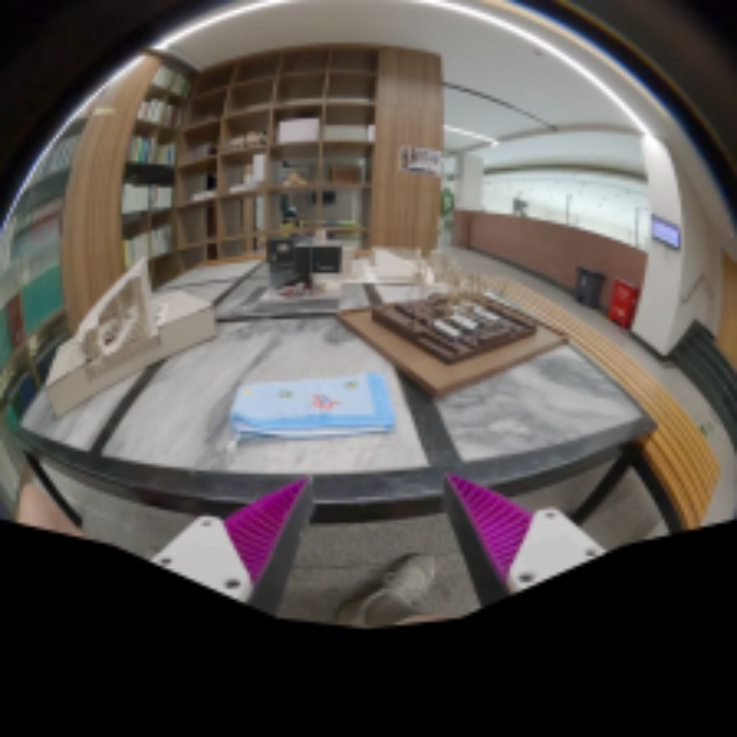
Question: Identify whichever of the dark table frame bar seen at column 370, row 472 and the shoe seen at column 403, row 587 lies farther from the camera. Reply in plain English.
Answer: Of the dark table frame bar seen at column 370, row 472 and the shoe seen at column 403, row 587, the camera is farther from the shoe.

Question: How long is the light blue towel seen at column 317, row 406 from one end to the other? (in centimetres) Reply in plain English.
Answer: The object referred to as the light blue towel seen at column 317, row 406 is roughly 25.2 cm long.

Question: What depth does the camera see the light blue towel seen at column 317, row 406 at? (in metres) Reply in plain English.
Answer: The camera is separated from the light blue towel seen at column 317, row 406 by 0.441 m.

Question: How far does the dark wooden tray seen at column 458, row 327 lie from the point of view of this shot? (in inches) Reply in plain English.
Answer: The z-distance from the camera to the dark wooden tray seen at column 458, row 327 is 26.5 in.

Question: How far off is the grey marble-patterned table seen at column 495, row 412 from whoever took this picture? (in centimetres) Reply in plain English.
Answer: The distance between the lens and the grey marble-patterned table seen at column 495, row 412 is 46.2 cm.

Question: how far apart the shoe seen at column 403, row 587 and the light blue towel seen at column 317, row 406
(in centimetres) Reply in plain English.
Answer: The distance from the shoe seen at column 403, row 587 to the light blue towel seen at column 317, row 406 is 45.4 cm.

